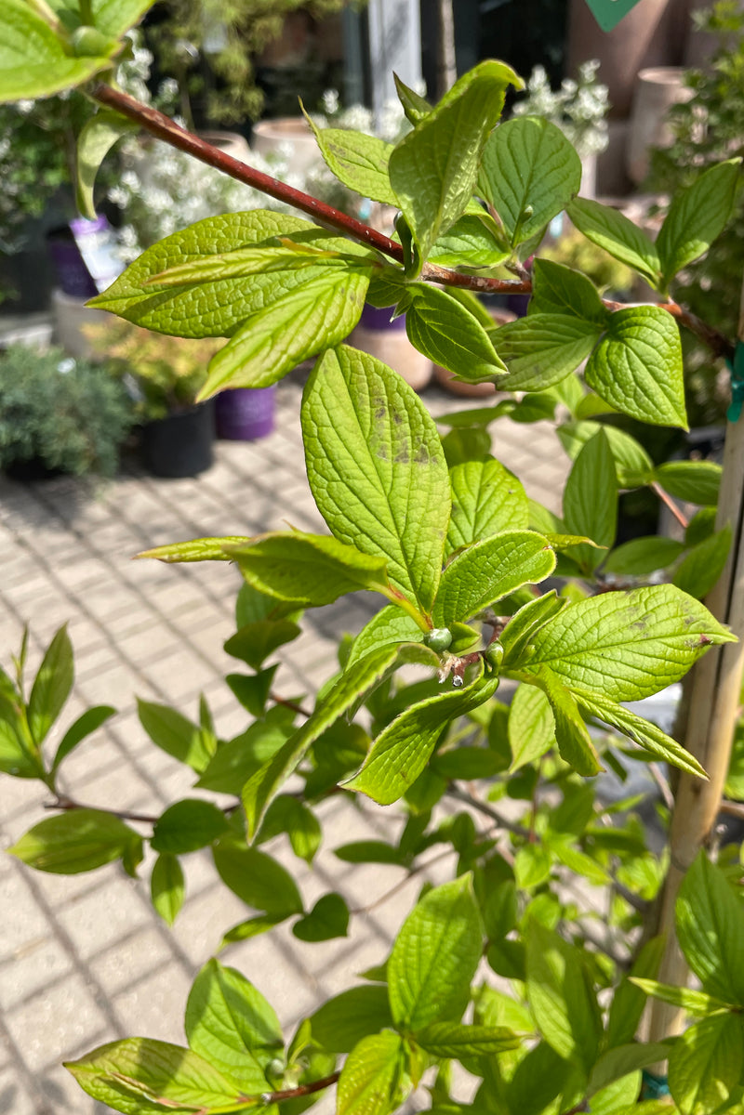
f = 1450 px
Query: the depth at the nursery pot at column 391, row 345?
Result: around 3.54 m
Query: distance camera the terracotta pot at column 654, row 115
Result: around 4.35 m
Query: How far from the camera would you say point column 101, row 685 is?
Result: around 2.65 m
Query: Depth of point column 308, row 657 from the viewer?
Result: around 2.73 m
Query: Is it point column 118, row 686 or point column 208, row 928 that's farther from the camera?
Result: point column 118, row 686
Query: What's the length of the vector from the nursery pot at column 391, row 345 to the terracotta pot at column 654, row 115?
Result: around 1.39 m
